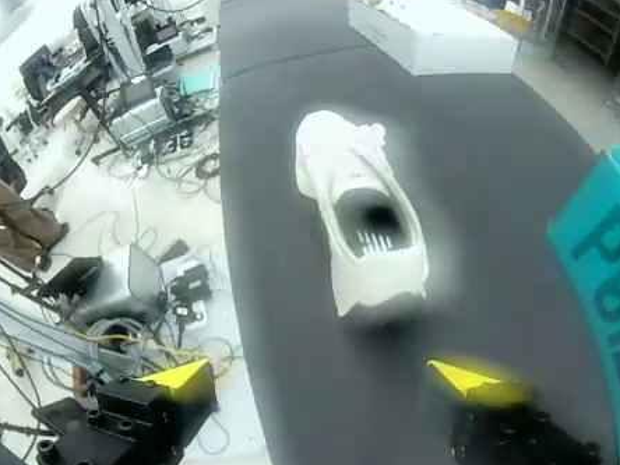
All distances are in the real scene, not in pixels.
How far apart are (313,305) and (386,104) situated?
370 millimetres

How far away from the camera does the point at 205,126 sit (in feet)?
5.889

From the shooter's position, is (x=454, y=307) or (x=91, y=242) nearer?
(x=454, y=307)

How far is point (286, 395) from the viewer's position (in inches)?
10.05

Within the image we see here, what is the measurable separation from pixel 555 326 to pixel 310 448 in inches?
11.97

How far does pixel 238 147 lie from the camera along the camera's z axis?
458 mm

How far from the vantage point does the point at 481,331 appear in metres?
0.259

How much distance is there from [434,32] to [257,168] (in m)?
0.434

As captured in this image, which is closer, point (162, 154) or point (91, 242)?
point (91, 242)

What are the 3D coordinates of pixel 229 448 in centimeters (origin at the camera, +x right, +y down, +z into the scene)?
(-26.9, 68.2, 73.2)

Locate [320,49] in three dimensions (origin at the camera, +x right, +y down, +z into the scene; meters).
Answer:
(0.020, -0.455, 0.630)

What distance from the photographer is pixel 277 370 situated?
0.270 m

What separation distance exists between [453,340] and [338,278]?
137 mm

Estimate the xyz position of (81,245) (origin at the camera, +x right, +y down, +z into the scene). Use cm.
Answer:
(-143.2, 4.0, 144.3)

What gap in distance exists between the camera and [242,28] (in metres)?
0.847

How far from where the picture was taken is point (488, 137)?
1.335ft

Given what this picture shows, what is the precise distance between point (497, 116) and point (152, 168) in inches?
72.46

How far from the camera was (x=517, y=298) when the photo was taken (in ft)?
0.882

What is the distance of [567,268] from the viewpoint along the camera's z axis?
10.50 inches

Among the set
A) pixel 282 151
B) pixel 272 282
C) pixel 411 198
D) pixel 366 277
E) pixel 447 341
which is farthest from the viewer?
pixel 282 151

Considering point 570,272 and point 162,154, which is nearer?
point 570,272

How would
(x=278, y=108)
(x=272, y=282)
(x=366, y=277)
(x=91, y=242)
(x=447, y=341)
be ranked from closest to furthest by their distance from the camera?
(x=366, y=277), (x=447, y=341), (x=272, y=282), (x=278, y=108), (x=91, y=242)

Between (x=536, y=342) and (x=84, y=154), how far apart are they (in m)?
3.088
